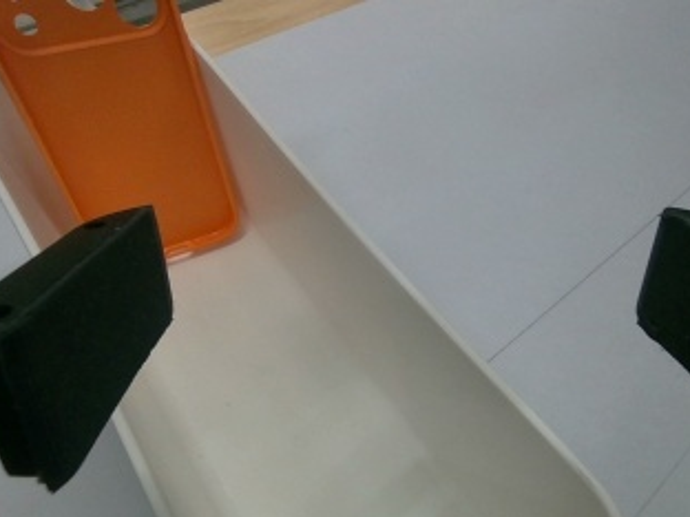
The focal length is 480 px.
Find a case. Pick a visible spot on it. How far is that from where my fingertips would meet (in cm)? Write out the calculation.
Where the fingertips would meet: pixel (395, 244), depth ≈ 10.8 cm
Case: pixel (113, 109), depth ≈ 21.8 cm
Forward = object depth − fingertip depth = 21.8 − 10.8 = 11.0 cm
Right of the fingertips ≈ -12.4 cm
Down from the fingertips ≈ -6.7 cm
Distance = √(forward² + right² + down²) = √(11.0² + (-12.4)² + (-6.7)²) = 17.9 cm
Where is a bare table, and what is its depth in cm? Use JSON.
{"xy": [523, 155], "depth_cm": 33.2}
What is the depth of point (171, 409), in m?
0.22
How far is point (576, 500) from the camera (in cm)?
13.6
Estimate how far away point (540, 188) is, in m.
0.32
